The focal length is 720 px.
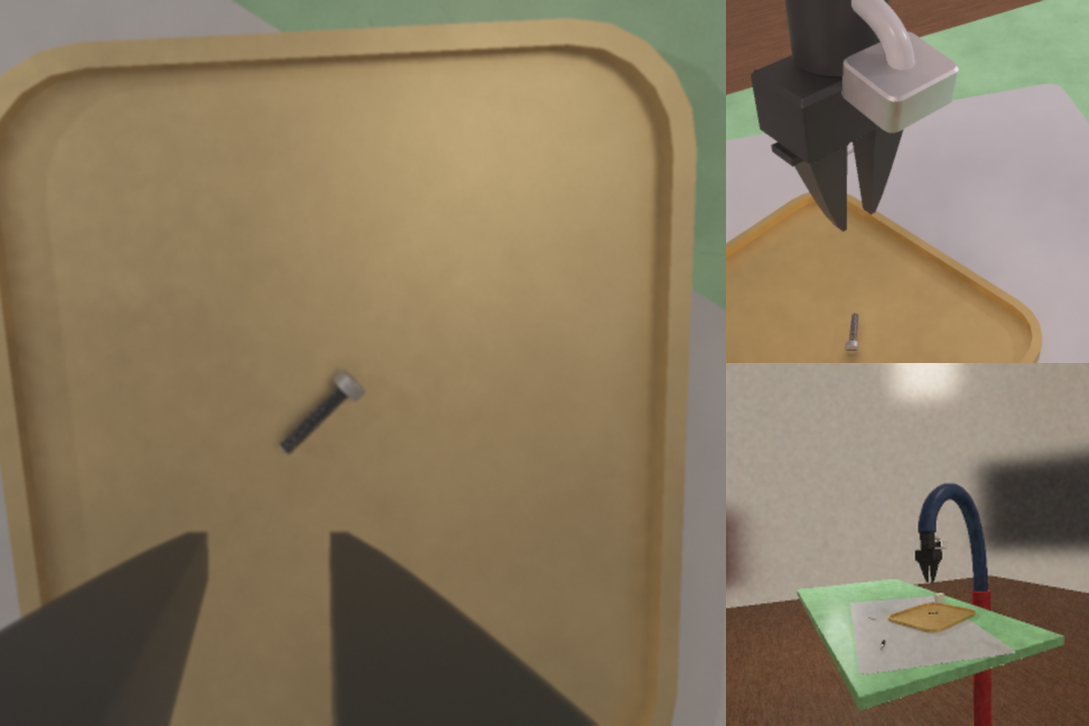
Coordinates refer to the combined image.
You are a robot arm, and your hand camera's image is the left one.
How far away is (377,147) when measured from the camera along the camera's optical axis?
24.1cm

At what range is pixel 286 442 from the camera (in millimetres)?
248

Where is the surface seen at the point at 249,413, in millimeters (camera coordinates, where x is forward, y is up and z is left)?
(252, -18, 40)

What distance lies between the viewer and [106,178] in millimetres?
233

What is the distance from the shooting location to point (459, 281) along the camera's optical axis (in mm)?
252

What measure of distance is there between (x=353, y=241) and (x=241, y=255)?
38 millimetres

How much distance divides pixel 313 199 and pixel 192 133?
45 millimetres

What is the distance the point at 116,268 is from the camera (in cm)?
23.9

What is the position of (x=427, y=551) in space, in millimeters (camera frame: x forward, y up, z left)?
(268, -70, -23)

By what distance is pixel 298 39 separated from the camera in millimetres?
225

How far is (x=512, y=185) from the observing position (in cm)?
24.8

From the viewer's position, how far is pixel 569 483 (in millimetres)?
269
